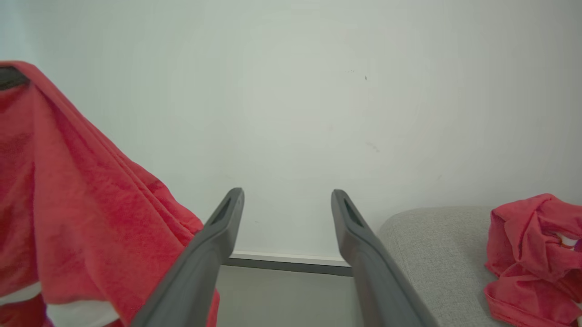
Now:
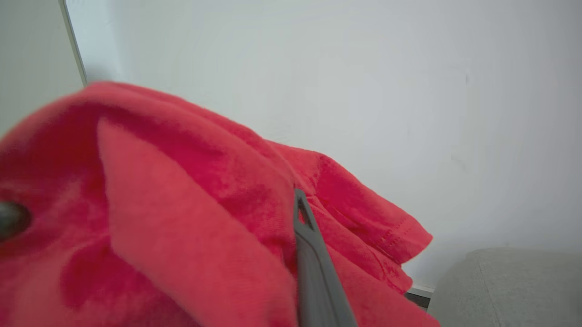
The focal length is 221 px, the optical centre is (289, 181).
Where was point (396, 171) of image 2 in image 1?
[326, 161]
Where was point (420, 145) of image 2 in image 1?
[341, 136]
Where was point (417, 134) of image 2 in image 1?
[337, 127]
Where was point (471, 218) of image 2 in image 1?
[390, 192]
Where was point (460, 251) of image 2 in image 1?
[388, 221]
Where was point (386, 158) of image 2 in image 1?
[316, 151]
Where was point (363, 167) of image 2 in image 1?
[299, 160]
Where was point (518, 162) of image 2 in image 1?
[415, 141]
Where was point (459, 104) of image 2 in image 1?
[363, 99]
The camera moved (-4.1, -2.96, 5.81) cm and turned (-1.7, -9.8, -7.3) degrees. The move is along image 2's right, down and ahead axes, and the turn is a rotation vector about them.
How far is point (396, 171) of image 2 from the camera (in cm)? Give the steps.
Match in image 1: (326, 161)
Lens distortion: small
Without the rotation = (326, 161) rotated by (1.7, 9.8, 7.3) degrees = (369, 161)
Disparity in x = 369 - 396 = -27 px
Pixels from centre = 369 - 289 = 80 px
Depth = (focal length * move right - pixels from centre * move ahead) / disparity = (221 * (-4.1) - 80 * 5.81) / (-27) = (-906.1 - 464.8) / (-27) = -1370.9 / (-27) = 50.8 cm
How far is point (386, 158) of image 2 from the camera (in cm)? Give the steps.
Match in image 1: (316, 151)
Lens distortion: small
Without the rotation = (316, 151) rotated by (1.7, 9.8, 7.3) degrees = (360, 149)
Disparity in x = 360 - 386 = -26 px
Pixels from centre = 360 - 289 = 71 px
Depth = (focal length * move right - pixels from centre * move ahead) / disparity = (221 * (-4.1) - 71 * 5.81) / (-26) = (-906.1 - 412.51) / (-26) = -1318.61 / (-26) = 50.7 cm
